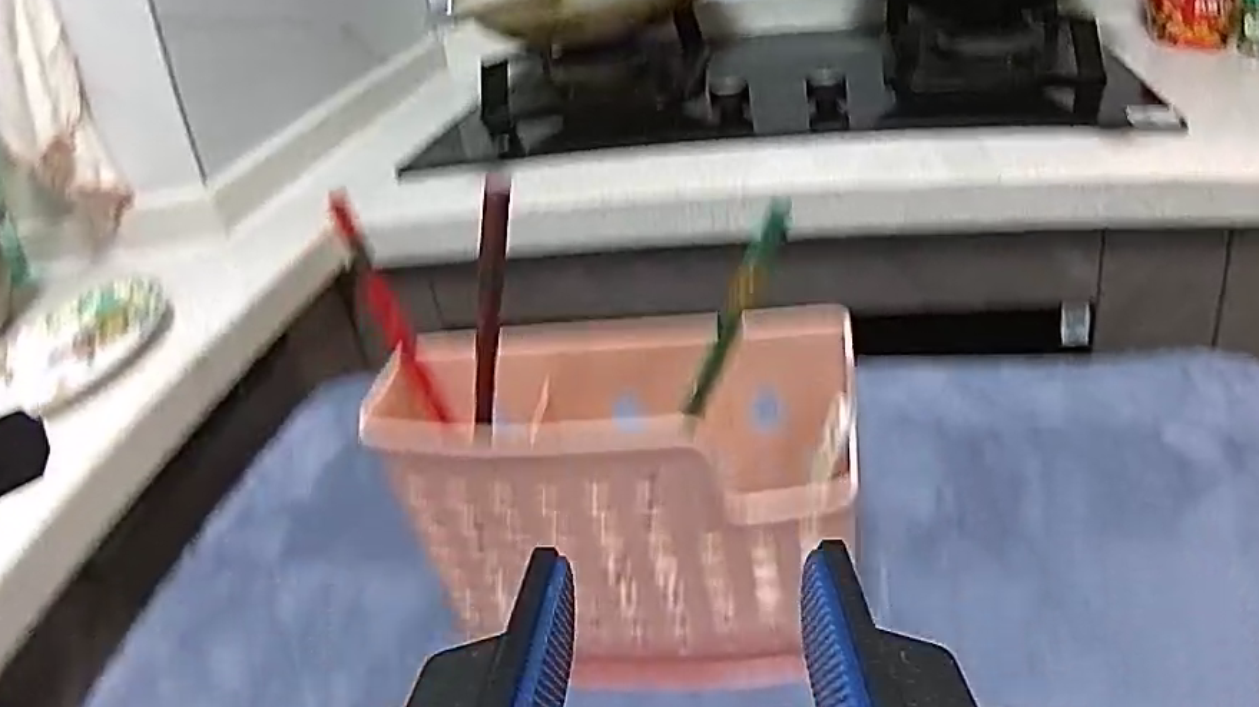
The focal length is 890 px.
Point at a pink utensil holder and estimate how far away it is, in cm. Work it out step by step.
Pixel: (683, 528)
Edge pixels: (413, 521), (855, 490)
Apparent size = sqrt((855 - 413)^2 + (521 - 490)^2) = 443 px
True size: about 17.6 cm
Distance = focal length * true size / apparent size = 890 * 17.6 / 443 = 35.4 cm
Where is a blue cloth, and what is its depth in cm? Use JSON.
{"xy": [1146, 560], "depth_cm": 38.8}
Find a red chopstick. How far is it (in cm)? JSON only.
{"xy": [381, 302], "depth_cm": 36.2}
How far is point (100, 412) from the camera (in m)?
0.543
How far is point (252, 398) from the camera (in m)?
0.668
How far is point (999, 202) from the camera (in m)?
0.658
